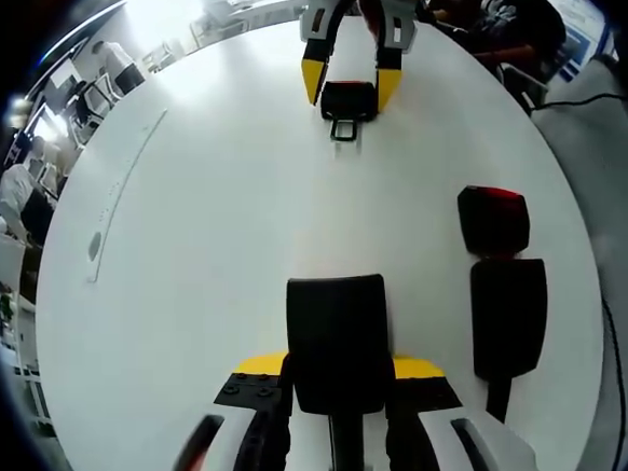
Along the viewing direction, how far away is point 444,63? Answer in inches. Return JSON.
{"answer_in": 9.3}
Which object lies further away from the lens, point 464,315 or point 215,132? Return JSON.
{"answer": "point 215,132"}
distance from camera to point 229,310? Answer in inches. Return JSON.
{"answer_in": 5.5}
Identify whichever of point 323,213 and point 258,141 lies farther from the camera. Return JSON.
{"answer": "point 258,141"}
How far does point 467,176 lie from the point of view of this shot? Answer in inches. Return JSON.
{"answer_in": 6.0}
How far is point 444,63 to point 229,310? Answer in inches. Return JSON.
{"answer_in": 16.6}
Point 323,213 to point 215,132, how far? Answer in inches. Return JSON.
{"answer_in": 6.4}
